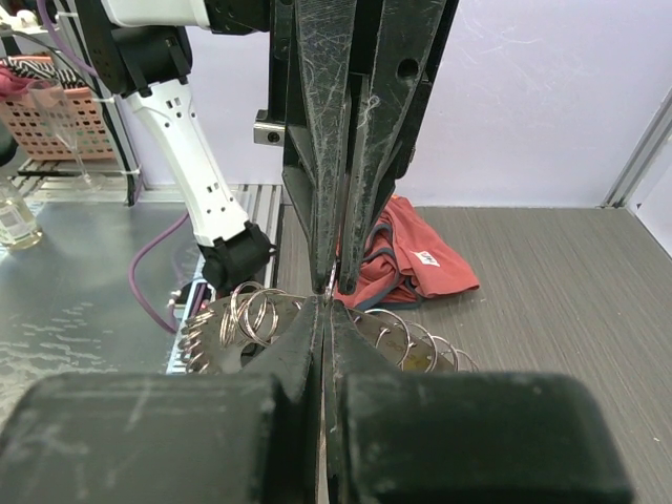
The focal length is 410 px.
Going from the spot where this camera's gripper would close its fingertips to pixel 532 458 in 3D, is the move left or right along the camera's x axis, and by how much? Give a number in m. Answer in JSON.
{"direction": "right", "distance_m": 0.017}

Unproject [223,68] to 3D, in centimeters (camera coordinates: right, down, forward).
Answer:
(-18.4, -32.3, 70.5)

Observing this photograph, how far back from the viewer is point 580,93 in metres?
0.732

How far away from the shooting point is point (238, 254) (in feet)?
1.758

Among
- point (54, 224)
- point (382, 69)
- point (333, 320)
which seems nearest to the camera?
point (333, 320)

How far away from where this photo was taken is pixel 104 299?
642 mm

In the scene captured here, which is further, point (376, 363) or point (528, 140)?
point (528, 140)

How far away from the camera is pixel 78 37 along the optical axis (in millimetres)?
578

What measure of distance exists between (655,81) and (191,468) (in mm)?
955

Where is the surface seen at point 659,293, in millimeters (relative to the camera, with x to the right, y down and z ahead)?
(546, 61, 676)

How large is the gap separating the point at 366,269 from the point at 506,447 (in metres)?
0.617

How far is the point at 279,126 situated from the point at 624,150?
877 mm

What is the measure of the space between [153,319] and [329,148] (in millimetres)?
558

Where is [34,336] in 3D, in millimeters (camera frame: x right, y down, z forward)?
(-429, 116, 591)

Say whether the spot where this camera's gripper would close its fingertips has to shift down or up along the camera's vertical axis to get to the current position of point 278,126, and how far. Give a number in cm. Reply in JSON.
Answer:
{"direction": "up", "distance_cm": 8.0}

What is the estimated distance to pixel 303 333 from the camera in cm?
10.5

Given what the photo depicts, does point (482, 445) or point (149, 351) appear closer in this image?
point (482, 445)

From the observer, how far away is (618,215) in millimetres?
824

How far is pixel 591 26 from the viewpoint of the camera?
2.149 ft

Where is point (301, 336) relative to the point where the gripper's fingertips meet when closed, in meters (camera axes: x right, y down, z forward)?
(-0.005, 0.002, -0.046)

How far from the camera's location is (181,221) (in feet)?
2.523

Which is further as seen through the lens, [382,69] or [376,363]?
[382,69]

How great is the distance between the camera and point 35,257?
70.6cm

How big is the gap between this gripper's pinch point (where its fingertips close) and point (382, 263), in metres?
0.500

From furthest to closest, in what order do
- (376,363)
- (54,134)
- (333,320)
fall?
1. (54,134)
2. (333,320)
3. (376,363)

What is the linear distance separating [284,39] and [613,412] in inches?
23.83

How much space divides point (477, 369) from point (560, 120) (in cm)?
51.6
